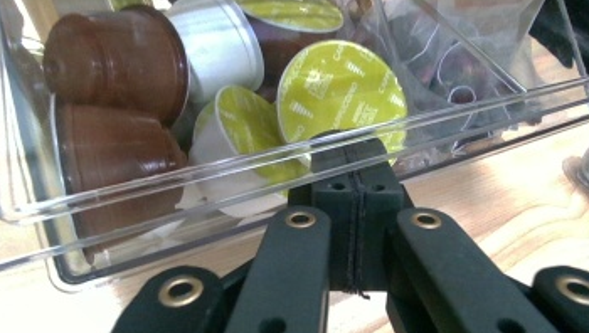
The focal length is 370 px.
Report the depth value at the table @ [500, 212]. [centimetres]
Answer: 24.1 centimetres
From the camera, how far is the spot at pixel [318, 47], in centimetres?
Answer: 13.3 centimetres
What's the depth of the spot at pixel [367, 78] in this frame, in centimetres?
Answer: 13.9 centimetres
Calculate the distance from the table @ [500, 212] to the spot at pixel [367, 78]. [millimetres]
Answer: 166 millimetres
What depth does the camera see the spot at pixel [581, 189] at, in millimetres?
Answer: 275 millimetres
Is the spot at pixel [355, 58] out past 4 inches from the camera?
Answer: yes
